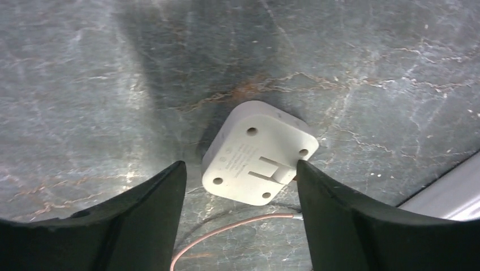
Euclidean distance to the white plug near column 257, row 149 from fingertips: 1.9 centimeters.
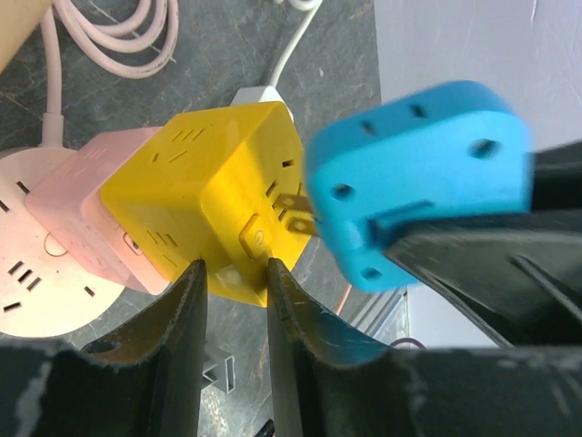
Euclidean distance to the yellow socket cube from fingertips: 3.6 centimeters.
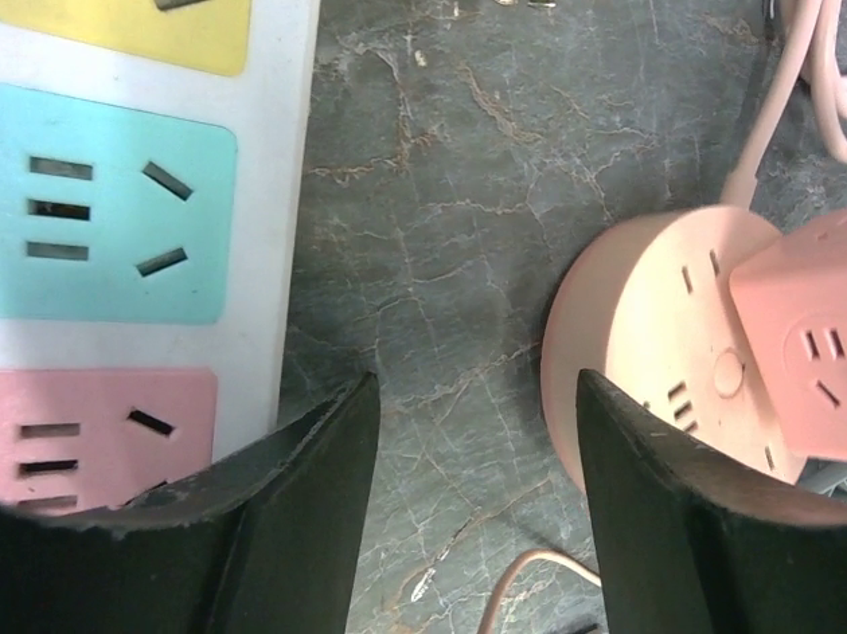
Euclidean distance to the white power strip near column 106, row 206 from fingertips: 8.9 centimeters.
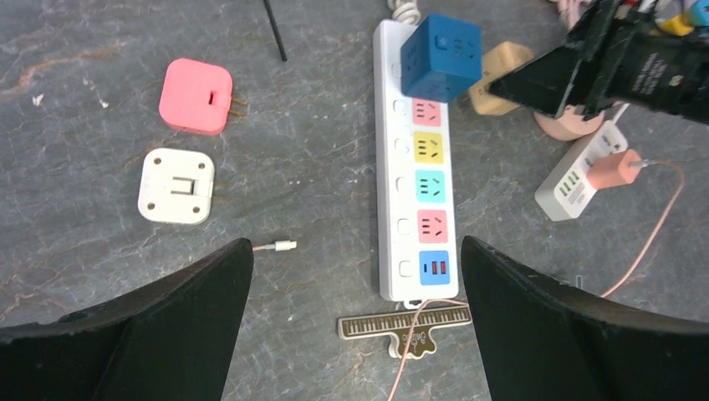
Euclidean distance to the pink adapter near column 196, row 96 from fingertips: 26.1 centimeters.
